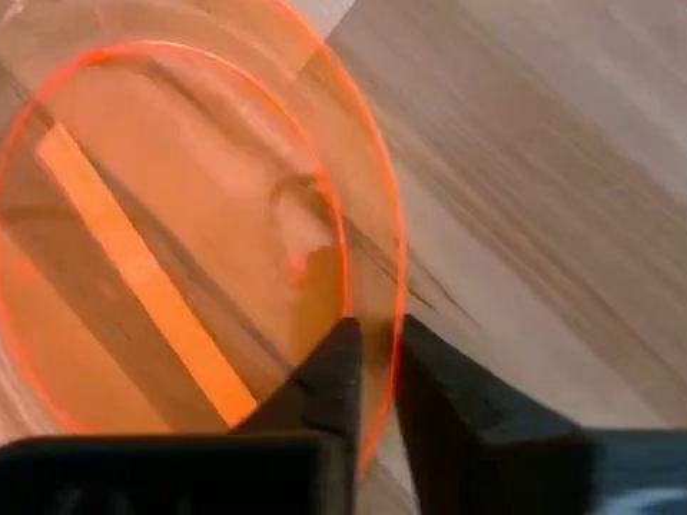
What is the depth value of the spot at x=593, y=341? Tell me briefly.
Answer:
Approximately 9.5 centimeters.
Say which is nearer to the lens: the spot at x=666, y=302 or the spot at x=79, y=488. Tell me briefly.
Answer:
It's the spot at x=79, y=488.
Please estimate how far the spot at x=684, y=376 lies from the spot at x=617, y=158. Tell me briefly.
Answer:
I get 4.5 centimeters.
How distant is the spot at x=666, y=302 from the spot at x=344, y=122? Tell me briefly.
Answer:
Looks like 7.4 centimeters.
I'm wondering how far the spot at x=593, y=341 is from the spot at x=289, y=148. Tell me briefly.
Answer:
I'd say 7.7 centimeters.
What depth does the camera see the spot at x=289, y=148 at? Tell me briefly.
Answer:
Estimated at 10.7 centimeters.
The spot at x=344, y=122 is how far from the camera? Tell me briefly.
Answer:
Roughly 10.3 centimeters from the viewpoint.
